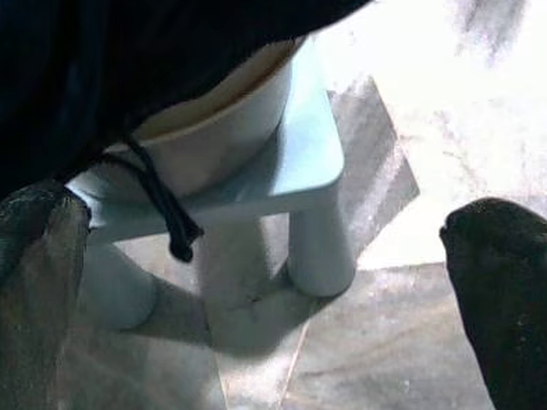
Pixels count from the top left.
Query: What's the camera's distance to the hanging navy cloth at [54, 4]? Roughly is fine.
Result: 19 centimetres
Query: What distance separates the small light-blue stool at [311, 159] from the camera? Roughly is fine.
Result: 50 centimetres
Query: How far apart, point to point, are the spot at pixel [48, 193] and the hanging navy cloth at [54, 4]? Roughly is fine.
Result: 12 centimetres
Query: how far apart the small light-blue stool at [311, 159] and the spot at pixel [220, 320]
Roughly is fine.
Result: 30 centimetres
